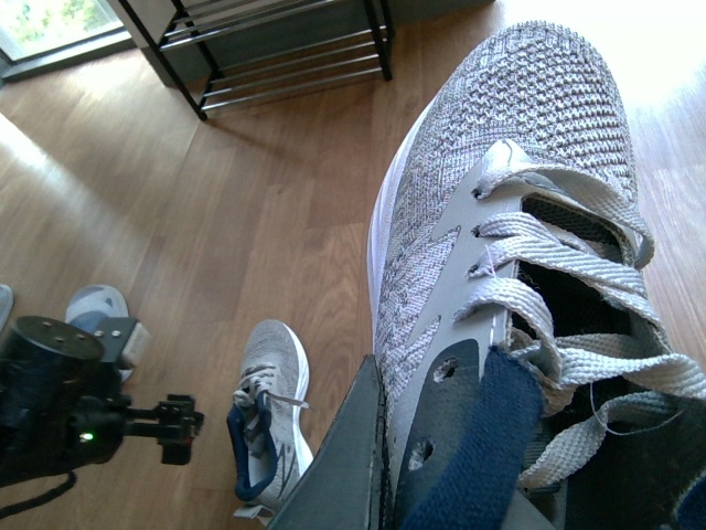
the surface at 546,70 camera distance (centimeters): 14.2
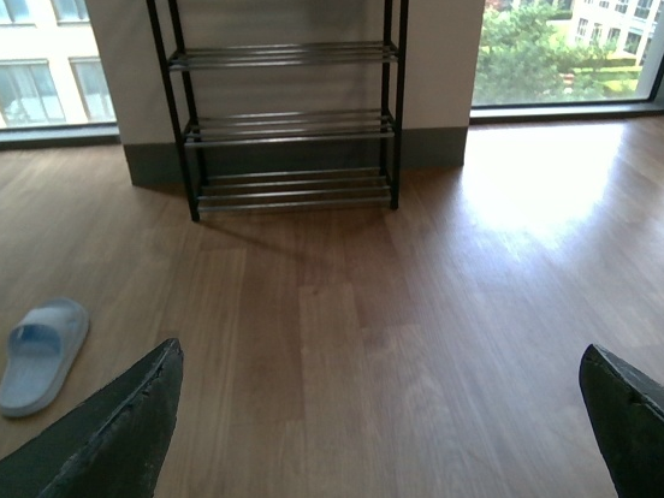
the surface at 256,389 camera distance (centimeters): 72.8
